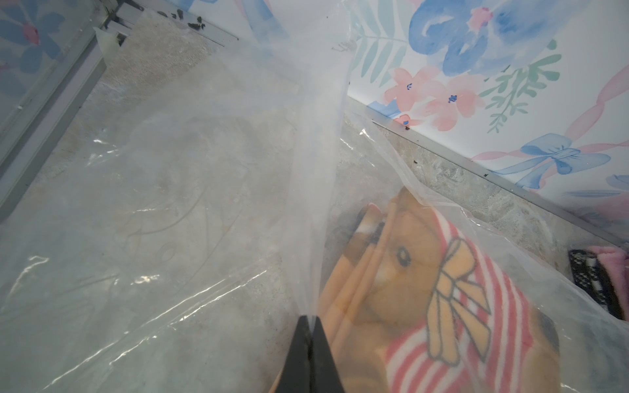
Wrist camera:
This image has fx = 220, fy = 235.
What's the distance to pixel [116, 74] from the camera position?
roughly 21.8 cm

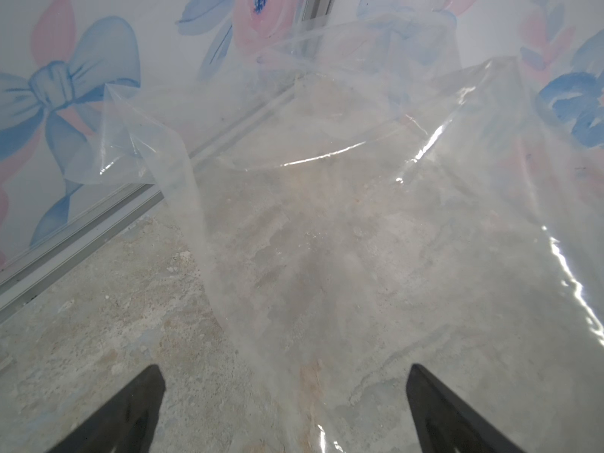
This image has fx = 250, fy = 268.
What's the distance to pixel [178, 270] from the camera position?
roughly 20.8 cm

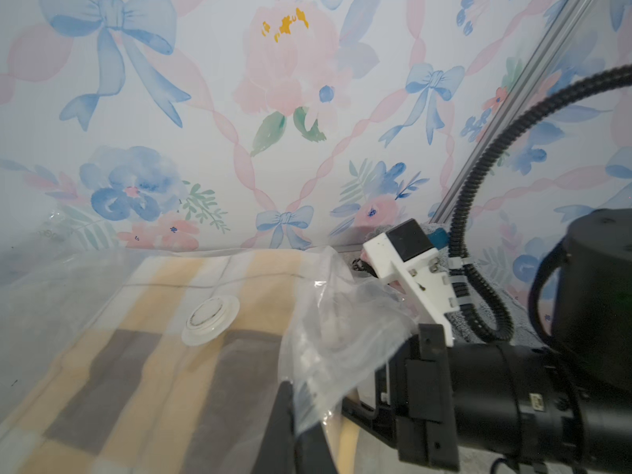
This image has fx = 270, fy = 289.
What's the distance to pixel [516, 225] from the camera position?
roughly 69.3 cm

